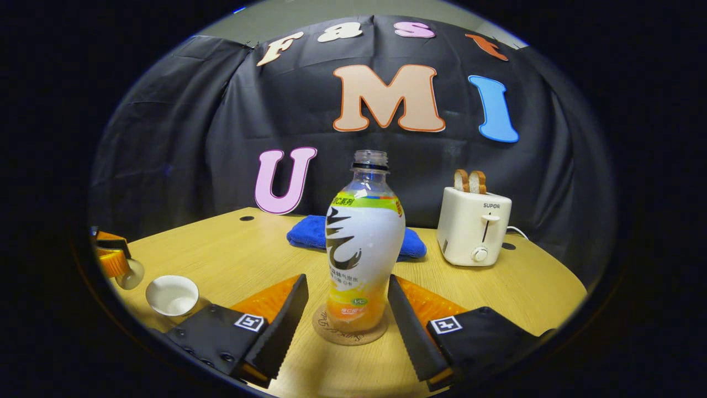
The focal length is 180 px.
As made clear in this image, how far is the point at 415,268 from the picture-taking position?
0.329 metres

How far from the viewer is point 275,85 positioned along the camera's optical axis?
623mm

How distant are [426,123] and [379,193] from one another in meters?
0.521

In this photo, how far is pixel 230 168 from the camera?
2.432 feet

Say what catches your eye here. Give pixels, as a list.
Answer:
- teacup (172, 294)
- water bottle (364, 260)
- coaster (346, 338)

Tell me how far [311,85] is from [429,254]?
0.810 meters

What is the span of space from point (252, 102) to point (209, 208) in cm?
69.3

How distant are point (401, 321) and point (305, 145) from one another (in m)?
0.720

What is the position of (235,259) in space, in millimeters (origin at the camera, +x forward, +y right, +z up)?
(303, -259, -138)

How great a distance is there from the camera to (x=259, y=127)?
28.16 inches

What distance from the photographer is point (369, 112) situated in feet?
1.744

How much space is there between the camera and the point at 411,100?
0.484m

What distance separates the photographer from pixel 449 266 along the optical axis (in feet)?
1.071

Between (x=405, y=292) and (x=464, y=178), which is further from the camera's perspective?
(x=464, y=178)

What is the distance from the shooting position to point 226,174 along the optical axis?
0.739 m

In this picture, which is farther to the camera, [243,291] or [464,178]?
[464,178]

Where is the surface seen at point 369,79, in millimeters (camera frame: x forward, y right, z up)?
(486, 54, 502)
